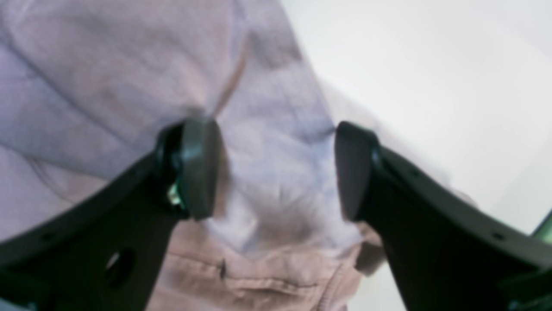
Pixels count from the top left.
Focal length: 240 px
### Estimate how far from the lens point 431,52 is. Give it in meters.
about 0.127 meters

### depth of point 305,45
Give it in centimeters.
about 10.8 centimeters

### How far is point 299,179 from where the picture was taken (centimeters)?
about 11.8 centimeters

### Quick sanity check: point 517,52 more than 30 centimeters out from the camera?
no

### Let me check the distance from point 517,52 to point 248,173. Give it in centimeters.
about 17.5 centimeters

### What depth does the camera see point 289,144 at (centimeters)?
about 11.3 centimeters

